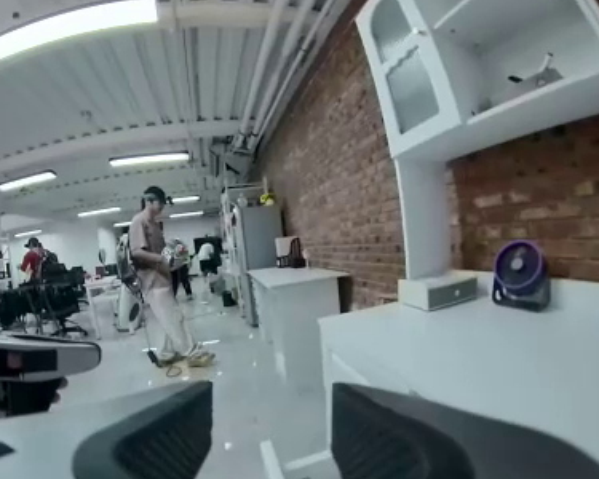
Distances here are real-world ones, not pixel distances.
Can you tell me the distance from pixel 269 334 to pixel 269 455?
2.203 metres

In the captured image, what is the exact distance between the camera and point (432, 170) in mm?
896

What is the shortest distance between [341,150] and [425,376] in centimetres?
161.5

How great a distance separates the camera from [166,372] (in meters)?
1.701

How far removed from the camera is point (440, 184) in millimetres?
905

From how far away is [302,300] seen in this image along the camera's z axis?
5.210 feet

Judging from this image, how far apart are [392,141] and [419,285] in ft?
1.637

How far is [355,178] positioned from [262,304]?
4.810 feet

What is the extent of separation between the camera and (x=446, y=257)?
882 millimetres

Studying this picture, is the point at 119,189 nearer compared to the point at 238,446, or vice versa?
the point at 238,446

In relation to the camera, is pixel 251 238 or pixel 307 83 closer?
pixel 307 83

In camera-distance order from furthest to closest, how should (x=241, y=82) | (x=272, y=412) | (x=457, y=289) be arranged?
1. (x=241, y=82)
2. (x=272, y=412)
3. (x=457, y=289)

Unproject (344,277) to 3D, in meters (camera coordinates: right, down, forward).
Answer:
(0.328, 0.270, 1.742)

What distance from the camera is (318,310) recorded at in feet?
5.328

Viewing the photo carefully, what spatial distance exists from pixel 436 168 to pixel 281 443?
1.437 m

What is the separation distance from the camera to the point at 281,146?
9.488 feet

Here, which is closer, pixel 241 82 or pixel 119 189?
pixel 241 82

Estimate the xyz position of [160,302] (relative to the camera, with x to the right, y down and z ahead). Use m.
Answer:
(-1.168, 0.524, 1.790)

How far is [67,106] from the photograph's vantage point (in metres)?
1.880

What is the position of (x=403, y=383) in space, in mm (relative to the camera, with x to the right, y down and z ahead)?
(189, 249, 372)

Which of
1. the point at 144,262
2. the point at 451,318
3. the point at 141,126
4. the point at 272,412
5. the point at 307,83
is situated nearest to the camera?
the point at 451,318

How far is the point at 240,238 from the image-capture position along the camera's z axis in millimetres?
2888

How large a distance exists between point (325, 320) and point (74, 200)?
5478 millimetres
